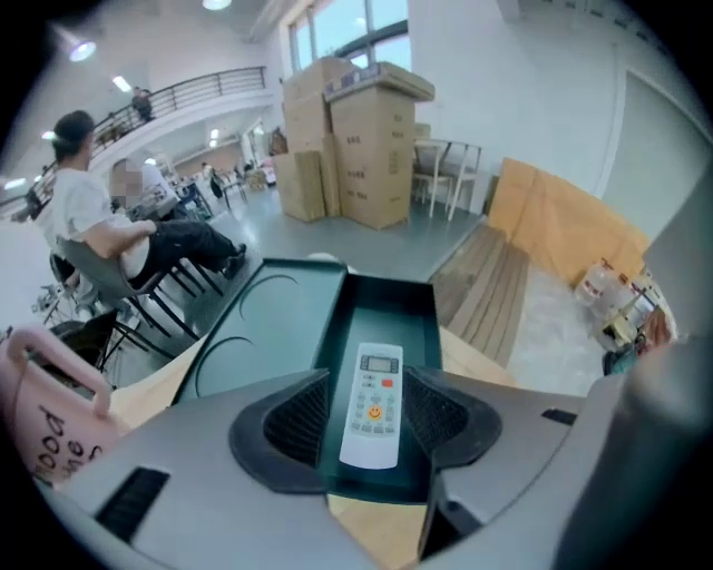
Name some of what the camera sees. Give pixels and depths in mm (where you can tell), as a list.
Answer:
- dark green container (386, 295): 262 mm
- white remote control (373, 406)

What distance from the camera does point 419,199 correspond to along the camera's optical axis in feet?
6.490

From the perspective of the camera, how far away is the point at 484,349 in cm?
80.2

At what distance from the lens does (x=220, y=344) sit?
160 mm

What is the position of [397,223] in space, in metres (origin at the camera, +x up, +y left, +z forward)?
(0.599, -0.346, 1.548)

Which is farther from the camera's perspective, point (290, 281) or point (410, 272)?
point (410, 272)

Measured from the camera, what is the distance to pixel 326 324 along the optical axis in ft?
0.601

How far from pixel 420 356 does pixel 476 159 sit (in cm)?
219.5

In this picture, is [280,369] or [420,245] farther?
[420,245]

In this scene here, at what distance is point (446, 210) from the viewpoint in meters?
1.744

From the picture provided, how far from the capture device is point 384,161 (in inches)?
44.04

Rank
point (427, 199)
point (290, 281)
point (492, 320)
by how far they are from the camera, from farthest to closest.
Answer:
point (427, 199), point (492, 320), point (290, 281)

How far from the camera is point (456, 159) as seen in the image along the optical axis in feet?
5.008

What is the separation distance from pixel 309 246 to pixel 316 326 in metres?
1.266

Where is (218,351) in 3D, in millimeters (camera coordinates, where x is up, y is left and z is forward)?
(-77, 166, 155)

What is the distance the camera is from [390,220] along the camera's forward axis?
150.7cm

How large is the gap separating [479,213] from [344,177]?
1.635 metres

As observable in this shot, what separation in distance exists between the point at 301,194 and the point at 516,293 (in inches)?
80.54
